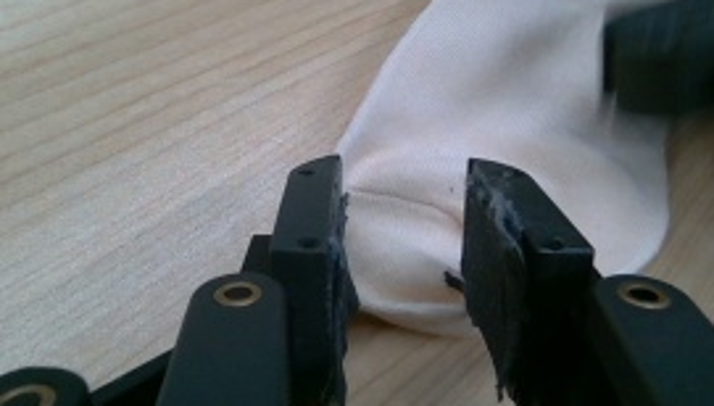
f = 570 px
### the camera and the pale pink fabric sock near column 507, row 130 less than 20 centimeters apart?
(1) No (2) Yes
(2) Yes

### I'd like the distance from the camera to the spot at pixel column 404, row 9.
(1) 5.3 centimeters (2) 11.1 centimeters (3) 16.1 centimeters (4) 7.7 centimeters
(3) 16.1 centimeters

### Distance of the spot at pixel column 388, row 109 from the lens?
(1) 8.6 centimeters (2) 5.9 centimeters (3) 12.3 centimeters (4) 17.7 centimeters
(3) 12.3 centimeters

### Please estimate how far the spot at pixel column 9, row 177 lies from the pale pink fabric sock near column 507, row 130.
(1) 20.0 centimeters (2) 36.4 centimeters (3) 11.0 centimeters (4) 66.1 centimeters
(3) 11.0 centimeters

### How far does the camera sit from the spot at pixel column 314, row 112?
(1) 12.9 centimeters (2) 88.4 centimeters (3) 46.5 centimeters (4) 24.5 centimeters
(1) 12.9 centimeters

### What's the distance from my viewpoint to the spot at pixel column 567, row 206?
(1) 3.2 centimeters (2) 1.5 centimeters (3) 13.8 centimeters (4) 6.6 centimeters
(3) 13.8 centimeters

